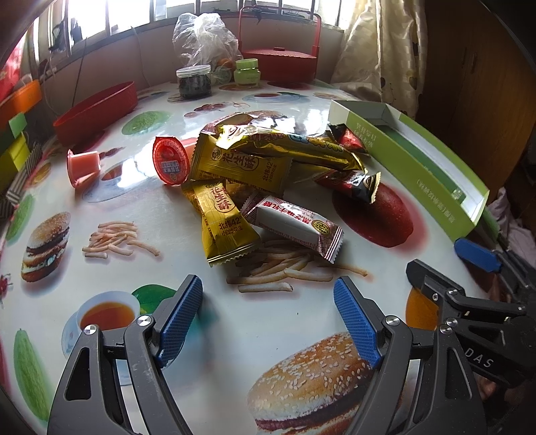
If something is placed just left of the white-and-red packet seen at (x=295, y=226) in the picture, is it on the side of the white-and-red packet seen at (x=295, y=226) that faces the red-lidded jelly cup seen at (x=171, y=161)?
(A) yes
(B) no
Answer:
A
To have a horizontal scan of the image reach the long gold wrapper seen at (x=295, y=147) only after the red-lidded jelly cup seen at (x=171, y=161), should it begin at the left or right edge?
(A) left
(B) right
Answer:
A
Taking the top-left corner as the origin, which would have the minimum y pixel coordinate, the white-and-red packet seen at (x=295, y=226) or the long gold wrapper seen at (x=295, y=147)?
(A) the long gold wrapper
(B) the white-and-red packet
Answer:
A
